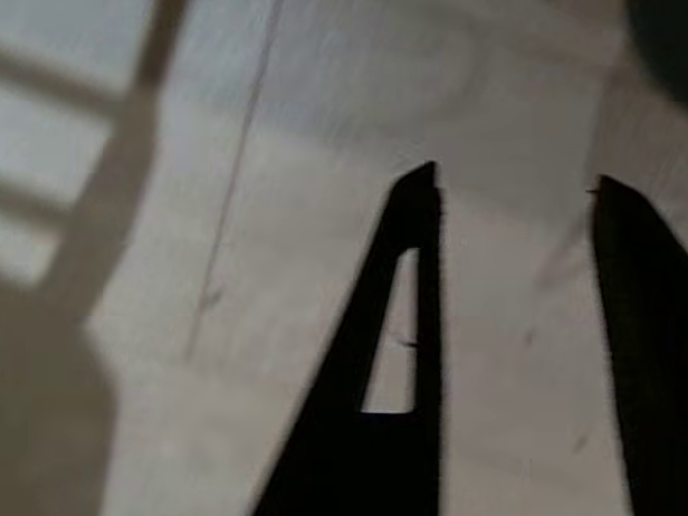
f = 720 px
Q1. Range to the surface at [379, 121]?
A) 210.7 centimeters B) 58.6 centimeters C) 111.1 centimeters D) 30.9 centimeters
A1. D)

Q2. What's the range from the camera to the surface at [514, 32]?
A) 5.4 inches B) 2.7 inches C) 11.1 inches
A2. C)

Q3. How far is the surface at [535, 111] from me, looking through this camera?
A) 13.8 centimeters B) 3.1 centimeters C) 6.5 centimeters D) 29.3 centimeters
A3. D)

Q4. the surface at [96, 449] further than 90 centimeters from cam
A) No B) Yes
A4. A)

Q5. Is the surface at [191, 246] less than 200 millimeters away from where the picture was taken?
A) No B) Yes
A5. A)

